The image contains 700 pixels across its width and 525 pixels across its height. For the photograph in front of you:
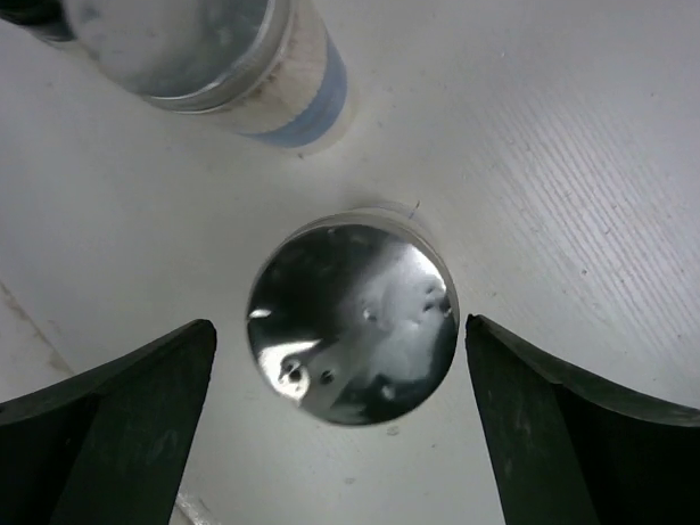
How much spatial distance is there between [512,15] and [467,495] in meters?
0.280

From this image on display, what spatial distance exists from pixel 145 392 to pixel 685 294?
0.885ft

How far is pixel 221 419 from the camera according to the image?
296mm

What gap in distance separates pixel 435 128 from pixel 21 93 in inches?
10.06

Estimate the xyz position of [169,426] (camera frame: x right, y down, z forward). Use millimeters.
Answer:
(-46, 41, 113)

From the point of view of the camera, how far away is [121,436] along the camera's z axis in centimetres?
9.0

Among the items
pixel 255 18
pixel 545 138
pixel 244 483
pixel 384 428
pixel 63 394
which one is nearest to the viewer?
pixel 63 394

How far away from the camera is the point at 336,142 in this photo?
0.257m

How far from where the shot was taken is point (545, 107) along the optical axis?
0.237 m

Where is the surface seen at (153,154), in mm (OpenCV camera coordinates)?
(-120, -66, 274)

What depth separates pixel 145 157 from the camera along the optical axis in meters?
0.275

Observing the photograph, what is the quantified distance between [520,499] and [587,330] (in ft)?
0.596

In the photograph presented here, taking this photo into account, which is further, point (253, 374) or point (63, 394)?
point (253, 374)

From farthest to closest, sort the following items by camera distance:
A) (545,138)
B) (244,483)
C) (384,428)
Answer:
(244,483), (384,428), (545,138)

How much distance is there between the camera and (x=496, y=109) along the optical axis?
0.790 feet

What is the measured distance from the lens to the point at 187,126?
0.268m

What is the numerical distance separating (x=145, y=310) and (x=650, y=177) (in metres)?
0.307

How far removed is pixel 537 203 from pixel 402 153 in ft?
0.261

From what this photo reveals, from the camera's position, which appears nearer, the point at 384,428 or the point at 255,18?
the point at 255,18

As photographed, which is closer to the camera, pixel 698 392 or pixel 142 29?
pixel 142 29

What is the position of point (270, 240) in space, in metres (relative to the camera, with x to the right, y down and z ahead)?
(-0.048, -0.013, 0.272)

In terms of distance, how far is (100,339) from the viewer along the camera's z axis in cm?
30.0

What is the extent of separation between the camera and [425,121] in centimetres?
24.7
